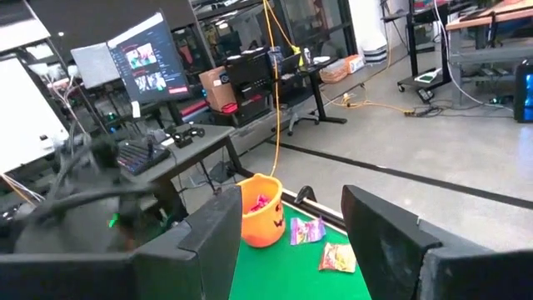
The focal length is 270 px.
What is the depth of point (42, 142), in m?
2.615
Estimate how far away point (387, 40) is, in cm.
538.2
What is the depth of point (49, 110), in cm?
259.6
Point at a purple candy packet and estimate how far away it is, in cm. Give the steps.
Location: (308, 232)
Edge pixels: (291, 231), (325, 231)
Size in the image = 325 - 291 = 34 px
Actual size ≈ 9.1 cm
Distance from the camera = focal length × actual size / size in the image = 270 × 9.1 / 34 = 72.3 cm
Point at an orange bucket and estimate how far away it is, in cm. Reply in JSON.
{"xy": [263, 222], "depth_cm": 63.8}
